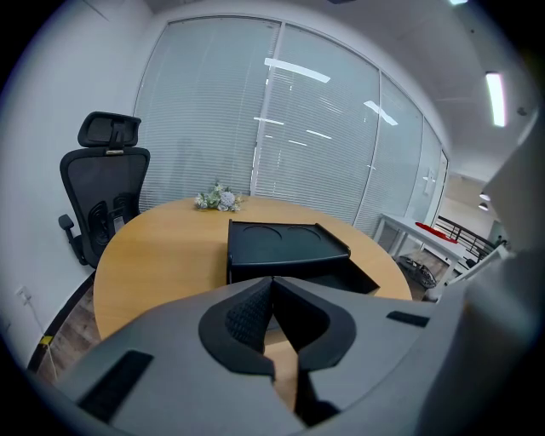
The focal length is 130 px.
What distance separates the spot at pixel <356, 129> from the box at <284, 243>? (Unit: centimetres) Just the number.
124.3
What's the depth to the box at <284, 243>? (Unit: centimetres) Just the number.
23.4
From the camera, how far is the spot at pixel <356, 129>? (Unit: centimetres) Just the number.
86.0
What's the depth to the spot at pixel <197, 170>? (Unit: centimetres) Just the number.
80.5
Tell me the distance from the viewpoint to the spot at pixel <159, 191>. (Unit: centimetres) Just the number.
79.3
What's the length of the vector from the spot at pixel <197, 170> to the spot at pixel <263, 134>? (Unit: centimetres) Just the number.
52.3
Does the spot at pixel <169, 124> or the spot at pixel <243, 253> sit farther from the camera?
spot at pixel <169, 124>
